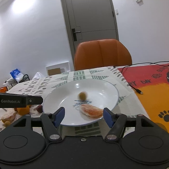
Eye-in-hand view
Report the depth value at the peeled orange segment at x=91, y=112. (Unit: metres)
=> 0.217 metres
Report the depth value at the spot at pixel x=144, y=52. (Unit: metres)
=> 0.922 metres
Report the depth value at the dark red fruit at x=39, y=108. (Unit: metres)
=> 0.271 metres
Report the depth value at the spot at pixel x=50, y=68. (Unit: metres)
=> 1.740 metres
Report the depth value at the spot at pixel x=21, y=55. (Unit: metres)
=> 1.631 metres
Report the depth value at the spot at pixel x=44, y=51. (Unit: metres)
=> 1.631 metres
